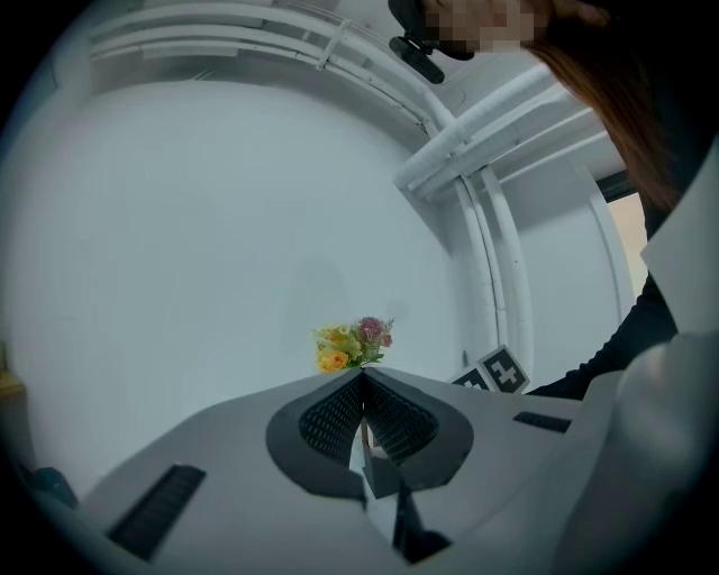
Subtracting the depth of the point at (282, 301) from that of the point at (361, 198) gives 29.1 cm.
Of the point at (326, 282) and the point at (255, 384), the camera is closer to the point at (255, 384).
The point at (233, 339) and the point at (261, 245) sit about 33.4 cm from each other.
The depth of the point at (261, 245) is 54.9 cm.
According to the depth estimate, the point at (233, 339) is 44.6 cm from the camera.
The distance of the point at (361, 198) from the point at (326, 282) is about 51.5 cm.
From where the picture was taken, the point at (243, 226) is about 52.3 cm away.
